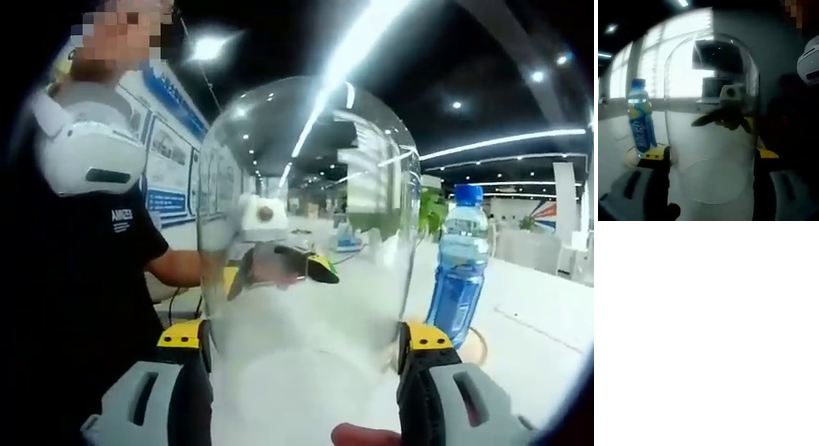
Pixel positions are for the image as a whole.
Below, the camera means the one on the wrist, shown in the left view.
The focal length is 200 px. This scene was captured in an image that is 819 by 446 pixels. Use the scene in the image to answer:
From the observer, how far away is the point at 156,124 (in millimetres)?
1405

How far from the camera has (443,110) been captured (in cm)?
220.1

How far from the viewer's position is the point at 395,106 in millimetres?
2601

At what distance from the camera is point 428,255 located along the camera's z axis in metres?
0.804

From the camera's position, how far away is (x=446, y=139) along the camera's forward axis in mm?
2956

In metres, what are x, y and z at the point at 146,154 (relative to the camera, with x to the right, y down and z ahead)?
(-1.562, -0.734, 1.367)

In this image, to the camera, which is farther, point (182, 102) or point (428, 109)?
point (428, 109)

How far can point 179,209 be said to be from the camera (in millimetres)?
2320

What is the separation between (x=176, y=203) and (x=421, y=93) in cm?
385.3

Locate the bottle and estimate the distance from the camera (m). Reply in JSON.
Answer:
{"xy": [456, 269], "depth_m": 0.163}

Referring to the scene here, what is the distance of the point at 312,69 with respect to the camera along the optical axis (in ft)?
6.637

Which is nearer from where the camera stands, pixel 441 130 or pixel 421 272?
pixel 421 272

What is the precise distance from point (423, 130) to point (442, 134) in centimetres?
41.3

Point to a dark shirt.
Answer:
(102, 269)

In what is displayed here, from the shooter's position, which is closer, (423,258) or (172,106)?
(423,258)

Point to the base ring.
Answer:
(478, 344)

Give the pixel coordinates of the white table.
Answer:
(520,325)

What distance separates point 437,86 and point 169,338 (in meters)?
3.269

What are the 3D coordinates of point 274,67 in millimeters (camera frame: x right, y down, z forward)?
(-428, -2224, 2021)

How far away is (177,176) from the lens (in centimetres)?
215.0

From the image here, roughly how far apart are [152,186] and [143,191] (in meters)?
0.199
